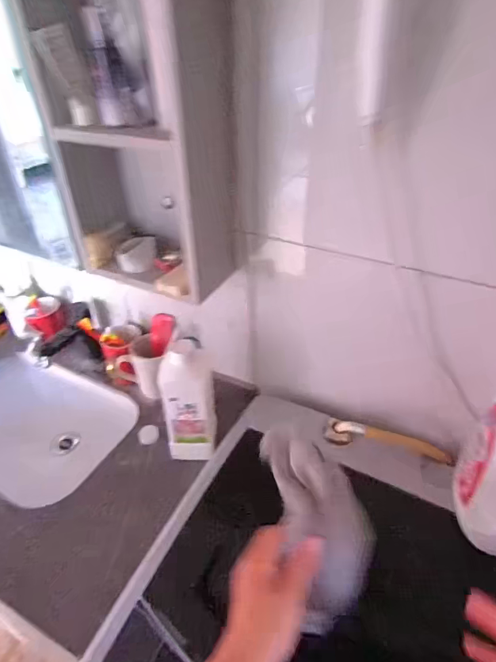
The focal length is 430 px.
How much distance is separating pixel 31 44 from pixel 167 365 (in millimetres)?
459

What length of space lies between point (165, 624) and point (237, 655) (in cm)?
23.2

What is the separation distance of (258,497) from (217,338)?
32.0cm

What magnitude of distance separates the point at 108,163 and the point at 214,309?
32.4 centimetres

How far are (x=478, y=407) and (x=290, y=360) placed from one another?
29.0 centimetres

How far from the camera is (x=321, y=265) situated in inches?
25.67

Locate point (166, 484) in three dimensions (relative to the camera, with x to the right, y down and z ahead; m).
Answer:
(-0.146, 0.272, 0.758)

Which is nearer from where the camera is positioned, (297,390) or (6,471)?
(297,390)

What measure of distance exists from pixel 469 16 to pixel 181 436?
670 mm

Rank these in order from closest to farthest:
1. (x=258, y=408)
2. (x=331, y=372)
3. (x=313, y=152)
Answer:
(x=313, y=152) < (x=331, y=372) < (x=258, y=408)

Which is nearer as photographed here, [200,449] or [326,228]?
[326,228]

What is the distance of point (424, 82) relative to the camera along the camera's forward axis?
47.1 centimetres

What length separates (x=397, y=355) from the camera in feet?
2.085

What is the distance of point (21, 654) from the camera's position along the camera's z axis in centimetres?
110.8

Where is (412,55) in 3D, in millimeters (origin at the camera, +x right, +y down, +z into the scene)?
(175, -293, 454)

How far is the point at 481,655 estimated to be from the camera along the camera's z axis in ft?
1.310

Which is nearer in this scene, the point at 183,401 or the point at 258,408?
the point at 183,401

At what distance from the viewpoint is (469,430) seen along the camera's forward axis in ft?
2.073

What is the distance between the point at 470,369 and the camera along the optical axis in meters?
0.610

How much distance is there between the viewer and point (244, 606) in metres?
0.381

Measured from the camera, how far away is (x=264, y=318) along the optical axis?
737 millimetres

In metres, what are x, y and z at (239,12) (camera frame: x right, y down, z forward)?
(-0.010, -0.381, 0.511)

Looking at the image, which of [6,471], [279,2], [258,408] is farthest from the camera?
[6,471]
